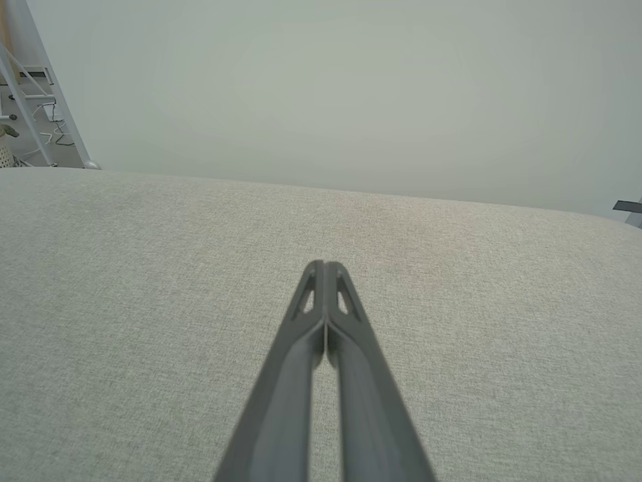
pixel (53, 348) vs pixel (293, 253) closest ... Pixel (53, 348)
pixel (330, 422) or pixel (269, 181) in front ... Pixel (330, 422)
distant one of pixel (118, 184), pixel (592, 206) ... Pixel (592, 206)
